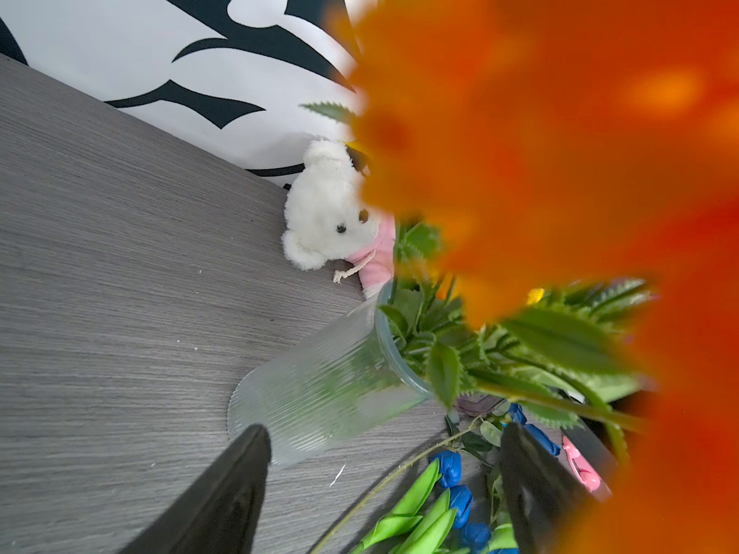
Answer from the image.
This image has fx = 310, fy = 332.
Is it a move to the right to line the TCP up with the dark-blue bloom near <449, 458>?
Yes
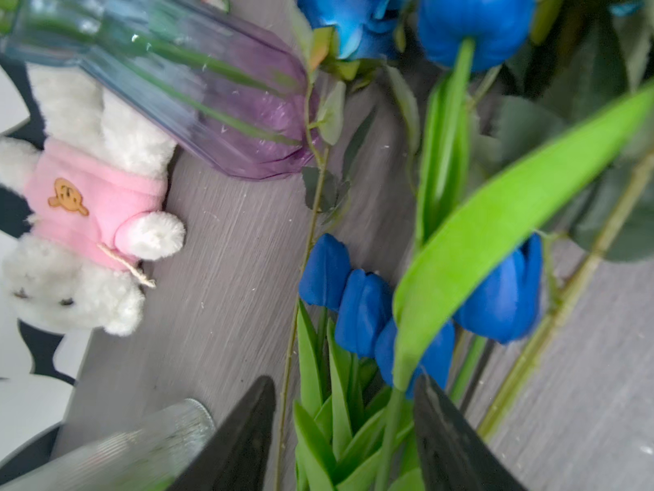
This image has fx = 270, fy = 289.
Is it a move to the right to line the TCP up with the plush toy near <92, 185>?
No
